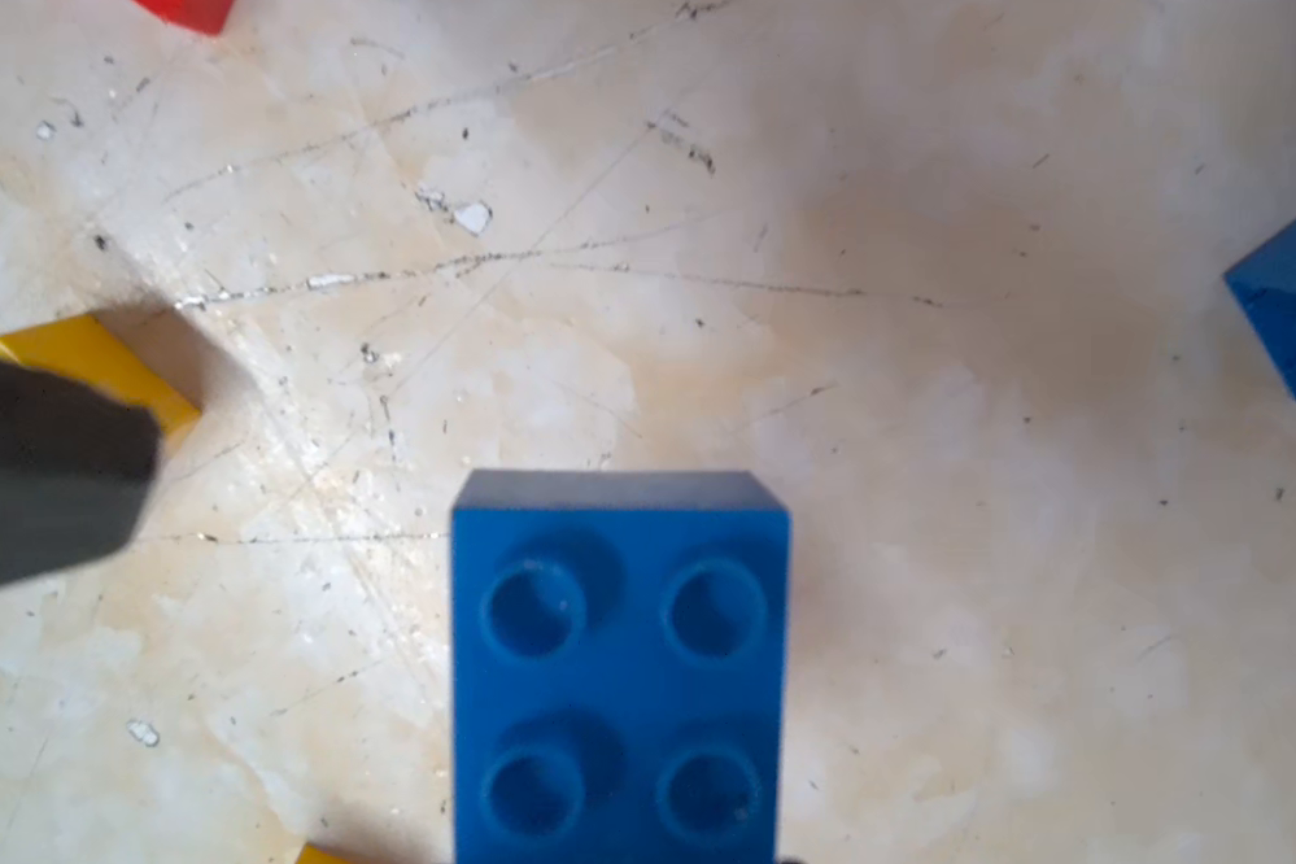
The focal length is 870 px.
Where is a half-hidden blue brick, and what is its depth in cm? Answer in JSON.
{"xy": [615, 575], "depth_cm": 8.1}
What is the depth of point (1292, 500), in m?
0.19
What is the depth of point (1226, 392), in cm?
18.2
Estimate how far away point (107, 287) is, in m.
0.18
